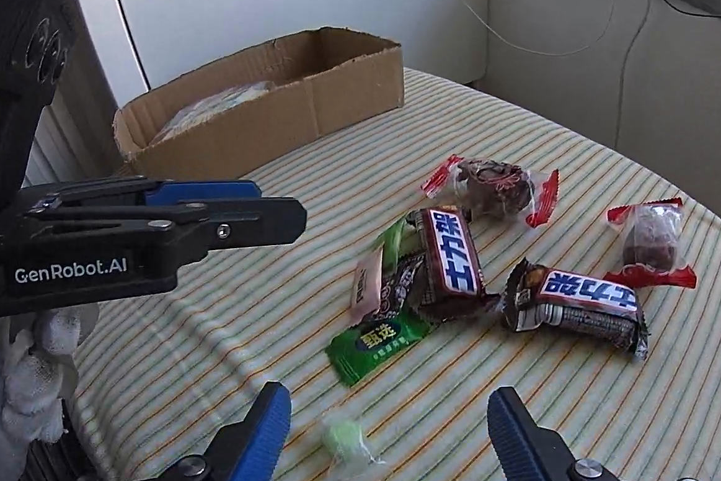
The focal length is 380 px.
### How wide is the green packet @ (359, 348), for grasping purposes? A rough figure will do.
about 2 cm

### How big is the green packet @ (359, 348) along its longest side? A rough figure will do.
about 4 cm

### Tell me how far into the scene the green packet @ (359, 348) sits, measured from the camera. A rough figure will do.
about 17 cm

### From the camera, how far is the small round brown snack @ (649, 242)? A rough figure will do.
about 17 cm

